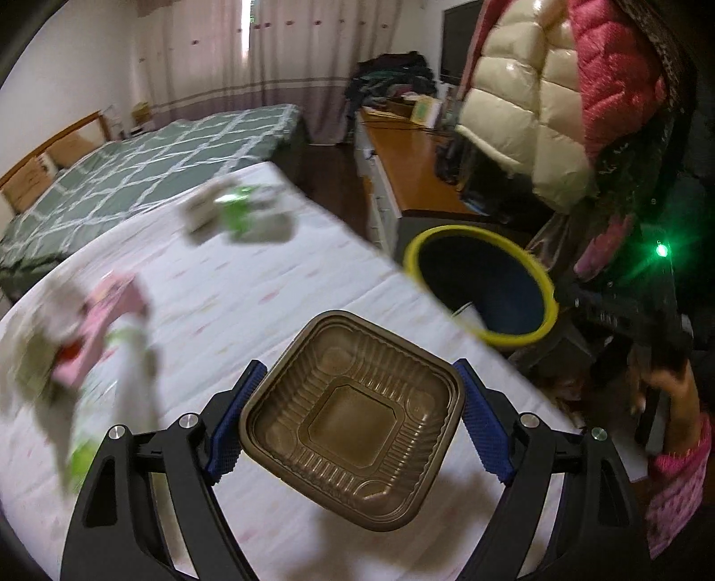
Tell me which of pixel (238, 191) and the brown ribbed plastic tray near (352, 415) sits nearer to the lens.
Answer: The brown ribbed plastic tray near (352, 415)
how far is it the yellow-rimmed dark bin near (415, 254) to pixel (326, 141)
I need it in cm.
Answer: 279 cm
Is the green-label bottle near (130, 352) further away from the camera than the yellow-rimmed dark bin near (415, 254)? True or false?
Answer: False
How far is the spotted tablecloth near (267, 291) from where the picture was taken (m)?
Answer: 0.25 m
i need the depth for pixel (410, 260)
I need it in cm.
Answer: 36 cm
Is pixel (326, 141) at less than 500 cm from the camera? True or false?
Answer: True
